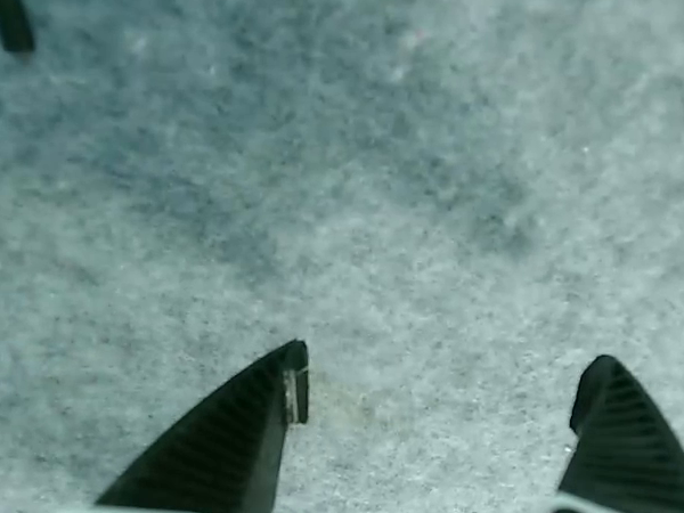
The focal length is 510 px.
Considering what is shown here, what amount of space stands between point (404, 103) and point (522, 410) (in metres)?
0.102

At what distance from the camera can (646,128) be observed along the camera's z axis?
0.369ft

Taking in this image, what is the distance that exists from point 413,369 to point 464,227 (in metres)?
0.048

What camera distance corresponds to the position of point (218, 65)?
4.29 inches

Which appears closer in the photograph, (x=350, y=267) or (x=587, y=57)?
(x=587, y=57)

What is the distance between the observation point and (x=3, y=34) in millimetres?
106

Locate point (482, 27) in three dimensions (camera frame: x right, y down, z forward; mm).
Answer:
(29, -46, 104)

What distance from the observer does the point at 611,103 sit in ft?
0.361

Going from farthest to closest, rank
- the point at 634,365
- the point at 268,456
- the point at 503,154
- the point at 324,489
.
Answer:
1. the point at 324,489
2. the point at 634,365
3. the point at 503,154
4. the point at 268,456

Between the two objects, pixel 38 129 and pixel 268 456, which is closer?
pixel 268 456

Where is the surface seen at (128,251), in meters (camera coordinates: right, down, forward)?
(-0.055, -0.001, 0.133)

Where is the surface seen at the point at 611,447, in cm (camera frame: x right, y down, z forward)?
(4.5, 3.2, 8.6)

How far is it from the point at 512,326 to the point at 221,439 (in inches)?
3.37

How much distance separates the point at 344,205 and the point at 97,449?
0.121 metres

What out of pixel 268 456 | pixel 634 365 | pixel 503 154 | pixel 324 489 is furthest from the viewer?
pixel 324 489

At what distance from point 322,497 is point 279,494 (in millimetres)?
15

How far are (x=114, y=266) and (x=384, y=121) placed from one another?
7.9 cm

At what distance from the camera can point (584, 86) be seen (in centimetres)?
10.9

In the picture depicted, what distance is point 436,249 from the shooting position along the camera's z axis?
0.425 ft

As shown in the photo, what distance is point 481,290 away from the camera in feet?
0.444

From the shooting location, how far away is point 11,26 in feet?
0.342

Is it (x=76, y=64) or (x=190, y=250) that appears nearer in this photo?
(x=76, y=64)

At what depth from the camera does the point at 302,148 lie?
11.7 cm
